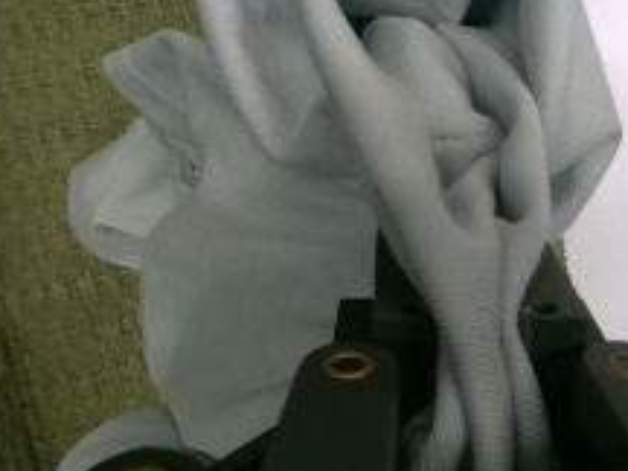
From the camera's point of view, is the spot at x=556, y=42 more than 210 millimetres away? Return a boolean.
false

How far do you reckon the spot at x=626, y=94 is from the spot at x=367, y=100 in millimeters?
267 millimetres

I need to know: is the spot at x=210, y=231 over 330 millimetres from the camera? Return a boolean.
false

